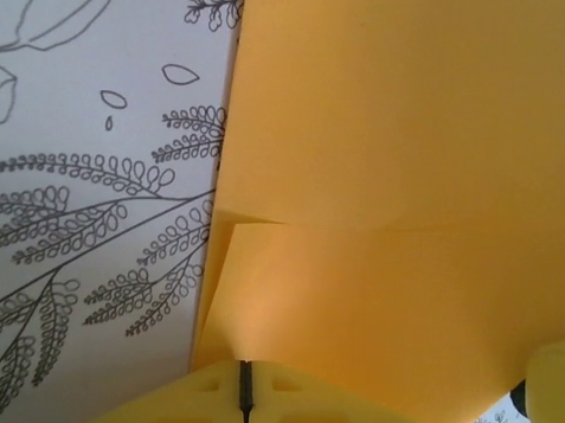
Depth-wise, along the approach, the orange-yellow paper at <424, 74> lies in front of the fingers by 3.6 centimeters.
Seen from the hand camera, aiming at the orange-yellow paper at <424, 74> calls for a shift up.
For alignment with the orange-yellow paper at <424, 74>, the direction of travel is right.
